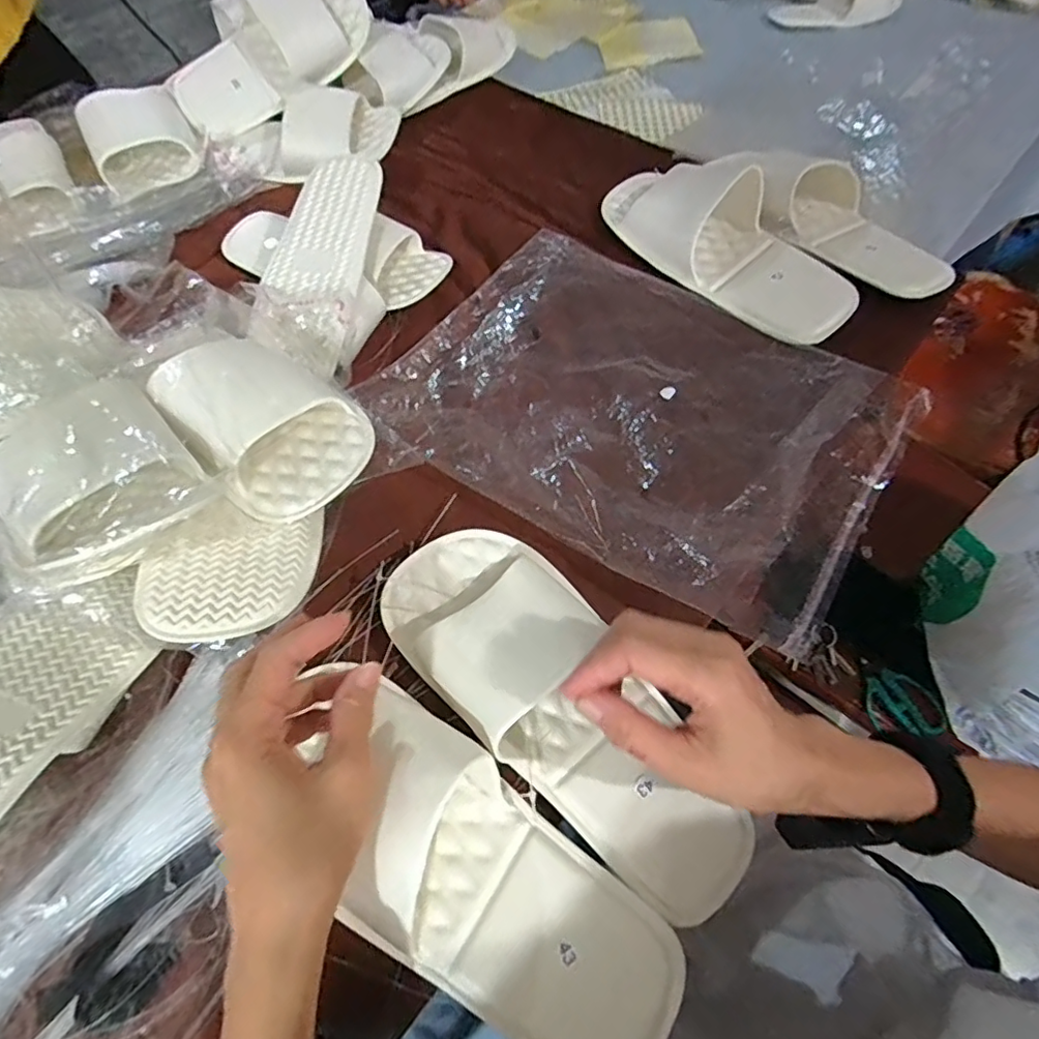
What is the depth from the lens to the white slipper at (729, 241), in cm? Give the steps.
Opposite edges: (646, 171), (818, 345)
True span across the view: about 22.7 cm
Apparent span = sqrt((818 - 646)^2 + (345 - 171)^2) = 245 px
Focal length: about 590 px
Depth = focal length * true span / apparent span = 590 * 22.7 / 245 = 54.7 cm
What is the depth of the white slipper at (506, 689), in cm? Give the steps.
Opposite edges: (412, 552), (731, 896)
True span across the view: about 27.8 cm
Apparent span = sqrt((731 - 412)^2 + (896 - 552)^2) = 469 px
Depth = focal length * true span / apparent span = 590 * 27.8 / 469 = 35.0 cm
